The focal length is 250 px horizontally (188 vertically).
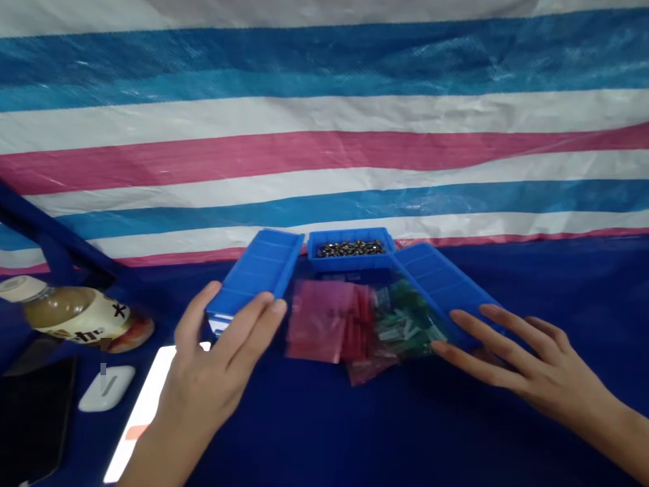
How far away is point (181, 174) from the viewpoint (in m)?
0.37

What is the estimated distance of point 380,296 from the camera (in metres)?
0.39

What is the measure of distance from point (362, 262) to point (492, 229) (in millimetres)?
272

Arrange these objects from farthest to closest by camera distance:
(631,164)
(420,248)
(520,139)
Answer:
(631,164) → (520,139) → (420,248)

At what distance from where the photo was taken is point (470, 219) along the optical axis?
479 mm

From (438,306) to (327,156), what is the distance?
1.033 ft

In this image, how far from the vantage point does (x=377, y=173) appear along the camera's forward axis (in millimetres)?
420

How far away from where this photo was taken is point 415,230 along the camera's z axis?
496mm

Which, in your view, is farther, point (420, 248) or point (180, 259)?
point (180, 259)

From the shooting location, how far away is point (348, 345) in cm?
30.3

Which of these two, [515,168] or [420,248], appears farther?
[515,168]

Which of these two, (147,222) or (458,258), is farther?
(458,258)

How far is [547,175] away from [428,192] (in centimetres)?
18.7

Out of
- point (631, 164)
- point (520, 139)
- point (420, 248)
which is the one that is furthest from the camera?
point (631, 164)

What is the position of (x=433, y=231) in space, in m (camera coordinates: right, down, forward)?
(0.212, -0.031, 0.488)

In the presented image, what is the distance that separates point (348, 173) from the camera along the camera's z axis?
1.377 ft

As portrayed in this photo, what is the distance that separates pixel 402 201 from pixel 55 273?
62.7 centimetres

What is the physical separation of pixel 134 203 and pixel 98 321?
9.06 inches

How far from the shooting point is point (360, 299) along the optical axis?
1.165ft

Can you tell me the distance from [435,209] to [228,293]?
0.41 m

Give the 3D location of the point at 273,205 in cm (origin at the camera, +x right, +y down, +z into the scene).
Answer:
(-8.7, -8.7, 44.2)

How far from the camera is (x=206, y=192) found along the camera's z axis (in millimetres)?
402

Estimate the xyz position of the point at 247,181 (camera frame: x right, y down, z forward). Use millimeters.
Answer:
(-120, -127, 401)
